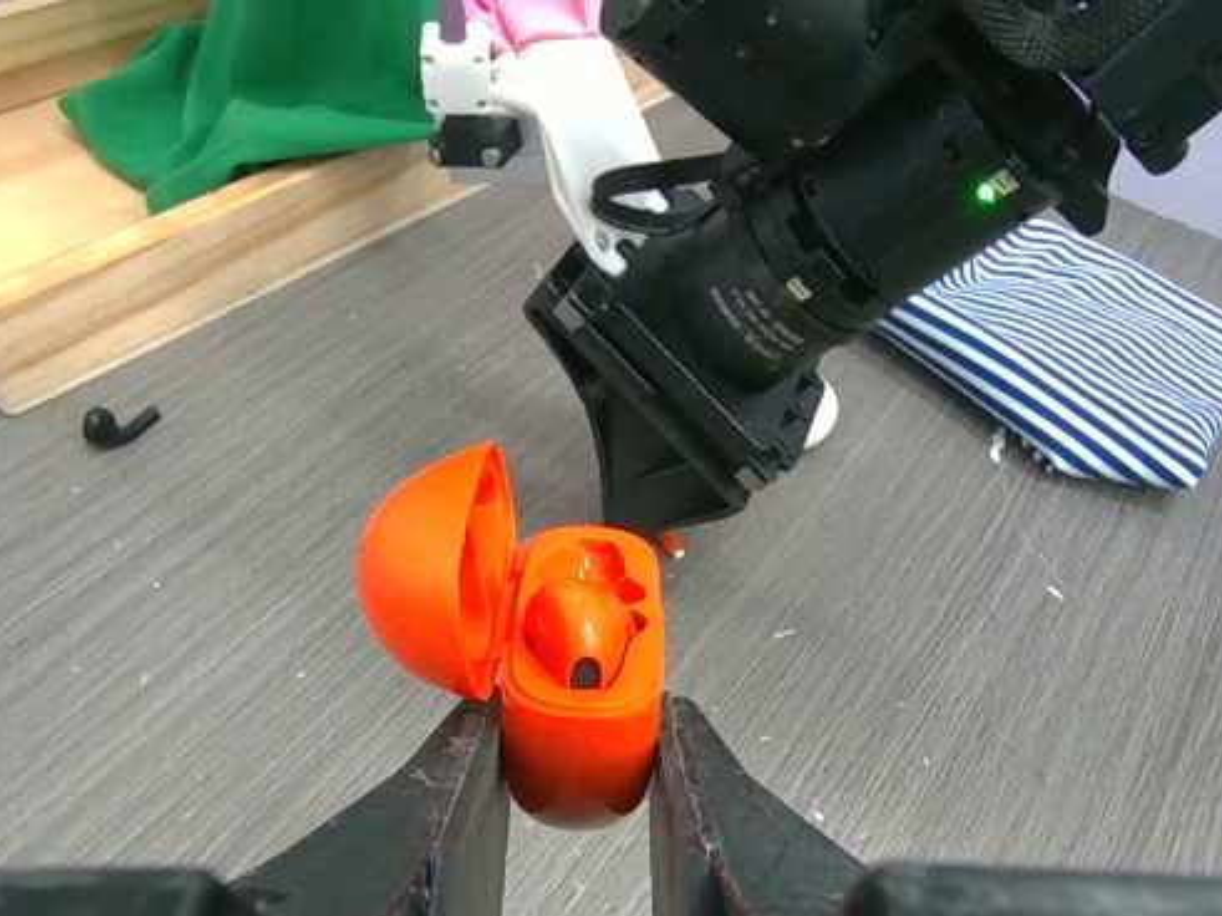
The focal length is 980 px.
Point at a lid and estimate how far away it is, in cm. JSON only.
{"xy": [439, 548], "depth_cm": 11.4}
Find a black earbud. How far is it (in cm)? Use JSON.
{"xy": [100, 429], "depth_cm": 39.7}
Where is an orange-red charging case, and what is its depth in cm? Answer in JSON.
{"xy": [548, 621], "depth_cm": 12.0}
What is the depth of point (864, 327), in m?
0.285
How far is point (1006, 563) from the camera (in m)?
0.415
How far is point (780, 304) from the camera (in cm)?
27.8
